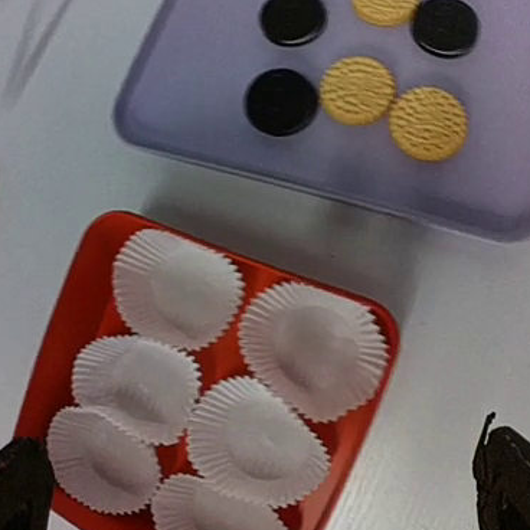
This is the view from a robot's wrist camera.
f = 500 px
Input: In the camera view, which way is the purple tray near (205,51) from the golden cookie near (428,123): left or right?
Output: left
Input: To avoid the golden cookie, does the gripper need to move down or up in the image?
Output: down
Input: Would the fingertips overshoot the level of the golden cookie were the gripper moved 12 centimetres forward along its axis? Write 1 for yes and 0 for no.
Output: 0
